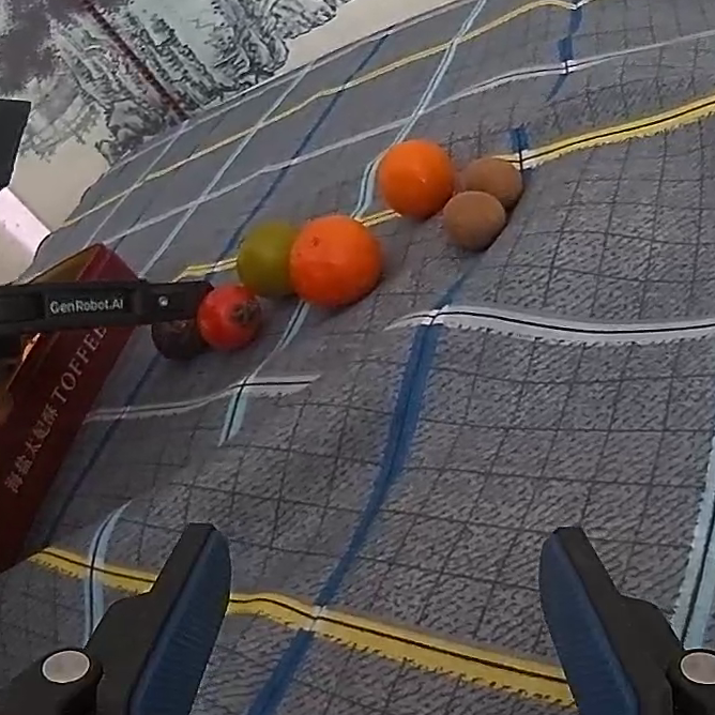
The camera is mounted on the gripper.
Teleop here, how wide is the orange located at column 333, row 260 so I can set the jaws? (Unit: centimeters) It measures about 4.0 centimeters.
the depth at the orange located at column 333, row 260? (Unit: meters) Maybe 0.271 meters.
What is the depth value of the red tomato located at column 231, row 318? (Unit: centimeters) Looks like 30.0 centimeters.
